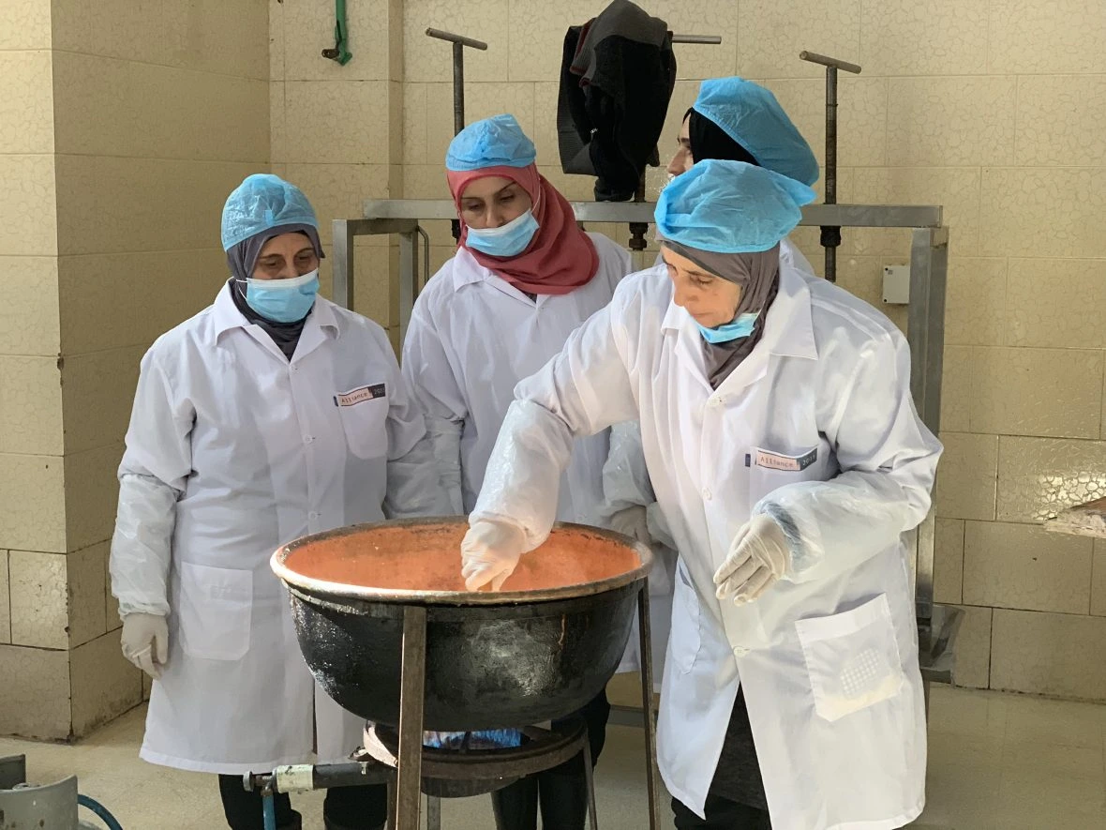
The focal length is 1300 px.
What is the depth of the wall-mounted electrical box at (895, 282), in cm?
334.0
